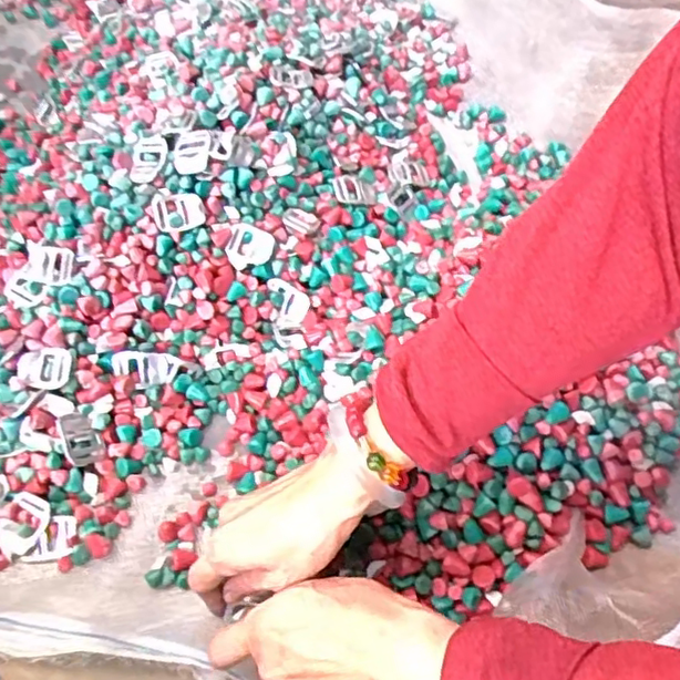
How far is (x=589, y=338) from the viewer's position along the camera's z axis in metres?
0.307

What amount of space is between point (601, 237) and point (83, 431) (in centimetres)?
37.0

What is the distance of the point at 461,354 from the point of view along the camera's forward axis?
12.71 inches

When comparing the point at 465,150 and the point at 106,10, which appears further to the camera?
the point at 106,10

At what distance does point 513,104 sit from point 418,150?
0.401ft

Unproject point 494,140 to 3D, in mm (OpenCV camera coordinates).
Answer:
(149, -193, 646)

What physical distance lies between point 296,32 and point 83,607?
52.6 centimetres

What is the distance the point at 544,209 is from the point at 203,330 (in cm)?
30.3

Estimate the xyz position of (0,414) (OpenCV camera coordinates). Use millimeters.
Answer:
(-243, 53, 479)

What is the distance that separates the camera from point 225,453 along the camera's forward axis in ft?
1.628

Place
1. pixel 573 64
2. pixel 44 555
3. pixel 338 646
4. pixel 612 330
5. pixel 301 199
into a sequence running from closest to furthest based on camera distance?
pixel 612 330 → pixel 338 646 → pixel 44 555 → pixel 301 199 → pixel 573 64

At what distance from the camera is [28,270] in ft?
1.695

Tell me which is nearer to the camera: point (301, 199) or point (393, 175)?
point (301, 199)

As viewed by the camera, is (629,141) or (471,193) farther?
(471,193)

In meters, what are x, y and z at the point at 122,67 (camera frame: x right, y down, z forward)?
(-0.209, -0.262, 0.643)

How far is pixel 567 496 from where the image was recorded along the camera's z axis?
0.436 metres

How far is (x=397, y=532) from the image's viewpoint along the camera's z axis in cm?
43.3

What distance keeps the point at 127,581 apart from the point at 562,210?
1.188 feet

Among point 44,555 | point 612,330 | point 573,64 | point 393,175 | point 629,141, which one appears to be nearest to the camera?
point 629,141

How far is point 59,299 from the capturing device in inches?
19.85

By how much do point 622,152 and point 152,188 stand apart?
1.207 ft

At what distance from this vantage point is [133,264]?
513 mm

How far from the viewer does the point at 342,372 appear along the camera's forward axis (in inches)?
19.68
